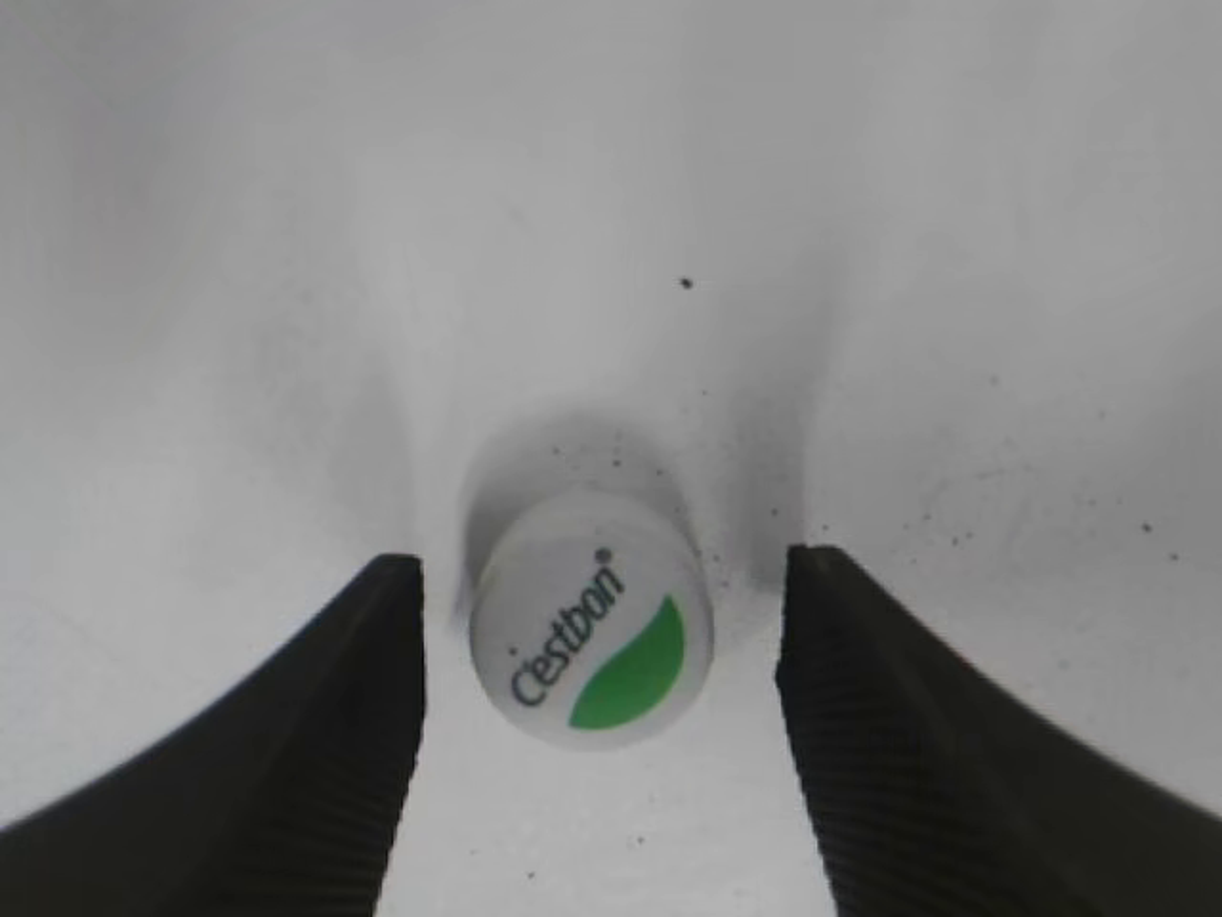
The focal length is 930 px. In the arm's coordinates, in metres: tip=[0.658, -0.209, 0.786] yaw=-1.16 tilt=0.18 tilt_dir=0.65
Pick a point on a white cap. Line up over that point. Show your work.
White cap: at (594, 640)
Where the gripper would land: (606, 620)
Offset right in the picture ≈ -0.001 m
Offset up in the picture ≈ 0.002 m
Picture right, in the arm's axes = (cos(yaw), sin(yaw)) = (cos(-1.16), sin(-1.16)) = (0.399, -0.917)
Picture up, in the arm's axes = (-sin(yaw), cos(yaw)) = (0.917, 0.399)
Move = offset right · picture right + offset up · picture up = -0.001 · (0.399, -0.917) + 0.002 · (0.917, 0.399) = (0.001, 0.002) m
New position = tip + move = (0.658, -0.209) + (0.001, 0.002) = (0.659, -0.207) m
Distance to move = √(0.001² + 0.002²) = 0.002 m
Lined up to begin with (within 0.02 m)? 0.002 < 0.02, so yes
